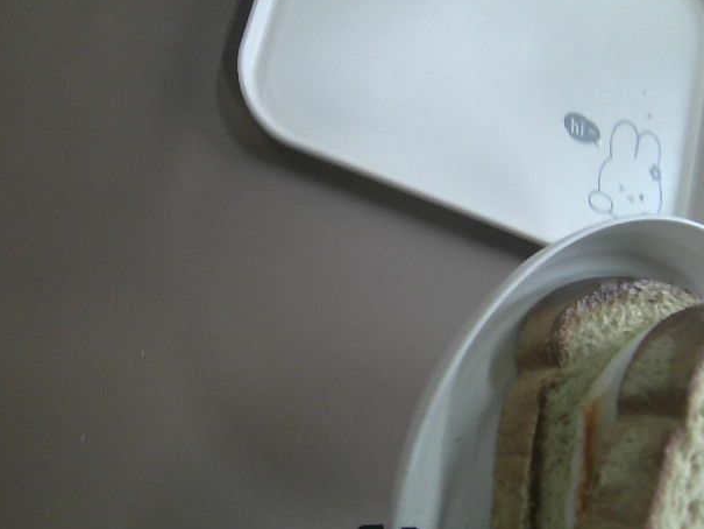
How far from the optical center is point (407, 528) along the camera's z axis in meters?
0.154

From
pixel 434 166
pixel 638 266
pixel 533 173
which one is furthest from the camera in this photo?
pixel 533 173

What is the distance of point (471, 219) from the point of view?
299 millimetres

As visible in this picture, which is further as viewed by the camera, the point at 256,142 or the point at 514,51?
the point at 514,51

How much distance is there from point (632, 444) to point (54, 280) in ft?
0.711

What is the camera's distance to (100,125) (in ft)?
0.771

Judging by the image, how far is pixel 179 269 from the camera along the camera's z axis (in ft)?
0.796

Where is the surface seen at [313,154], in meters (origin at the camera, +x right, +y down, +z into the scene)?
(-0.019, -0.054, 0.265)

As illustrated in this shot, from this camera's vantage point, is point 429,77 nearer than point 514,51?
Yes

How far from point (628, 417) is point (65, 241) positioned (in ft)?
0.709

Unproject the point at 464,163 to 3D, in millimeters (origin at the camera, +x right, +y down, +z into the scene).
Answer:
(62, -55, 296)

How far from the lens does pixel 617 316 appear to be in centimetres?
16.9

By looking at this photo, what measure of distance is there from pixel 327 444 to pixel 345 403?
2.1 centimetres

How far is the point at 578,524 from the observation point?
0.437ft

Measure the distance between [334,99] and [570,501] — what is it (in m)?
0.205

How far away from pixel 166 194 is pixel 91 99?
5.0cm

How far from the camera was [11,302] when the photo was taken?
0.218 metres

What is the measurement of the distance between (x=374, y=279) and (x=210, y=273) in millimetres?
81

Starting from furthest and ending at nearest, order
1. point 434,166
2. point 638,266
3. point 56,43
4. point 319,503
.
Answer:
point 434,166 > point 319,503 > point 56,43 > point 638,266

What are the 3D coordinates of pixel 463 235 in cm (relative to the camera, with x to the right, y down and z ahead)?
(6.1, -1.6, 29.7)

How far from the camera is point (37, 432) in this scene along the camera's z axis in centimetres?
21.8

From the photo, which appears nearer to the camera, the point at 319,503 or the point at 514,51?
the point at 319,503

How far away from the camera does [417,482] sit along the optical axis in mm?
161
